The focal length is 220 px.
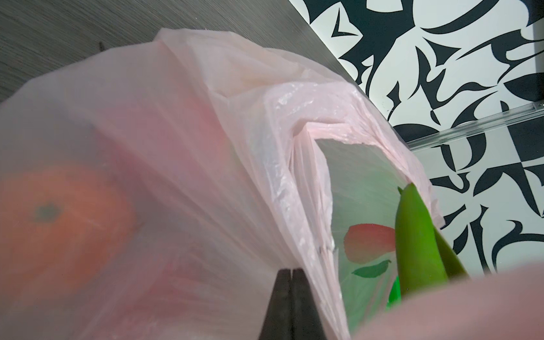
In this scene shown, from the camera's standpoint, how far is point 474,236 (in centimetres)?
65.4

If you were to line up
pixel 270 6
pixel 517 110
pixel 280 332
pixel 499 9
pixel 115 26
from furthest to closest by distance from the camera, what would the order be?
pixel 517 110 → pixel 499 9 → pixel 270 6 → pixel 115 26 → pixel 280 332

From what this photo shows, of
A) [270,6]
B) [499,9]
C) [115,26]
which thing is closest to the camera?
[115,26]

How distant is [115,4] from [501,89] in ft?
3.099

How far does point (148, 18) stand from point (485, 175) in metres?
0.976

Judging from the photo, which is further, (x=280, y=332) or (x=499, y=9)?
(x=499, y=9)

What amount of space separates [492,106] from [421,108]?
0.716 ft

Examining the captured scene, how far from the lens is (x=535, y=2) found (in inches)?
15.95

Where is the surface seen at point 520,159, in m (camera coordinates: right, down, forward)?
(0.788, -0.031, 0.620)

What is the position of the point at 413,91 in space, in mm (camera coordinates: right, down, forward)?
(458, -238, 655)

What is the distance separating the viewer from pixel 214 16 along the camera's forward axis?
0.986 ft

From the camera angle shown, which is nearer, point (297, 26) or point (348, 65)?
point (297, 26)

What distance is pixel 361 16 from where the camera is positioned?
1.603 ft

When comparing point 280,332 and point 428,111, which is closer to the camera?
point 280,332

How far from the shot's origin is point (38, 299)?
0.151 metres

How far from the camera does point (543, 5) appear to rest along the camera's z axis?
0.405 m

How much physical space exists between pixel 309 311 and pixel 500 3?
28.16 inches

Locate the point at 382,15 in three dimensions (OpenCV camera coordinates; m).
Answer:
(0.265, -0.344, 0.482)

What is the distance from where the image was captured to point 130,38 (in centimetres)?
22.1

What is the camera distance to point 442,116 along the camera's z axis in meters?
0.732

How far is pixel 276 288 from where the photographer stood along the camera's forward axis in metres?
0.083

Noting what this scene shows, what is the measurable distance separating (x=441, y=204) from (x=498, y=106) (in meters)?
0.358

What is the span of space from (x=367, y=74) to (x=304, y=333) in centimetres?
69.9
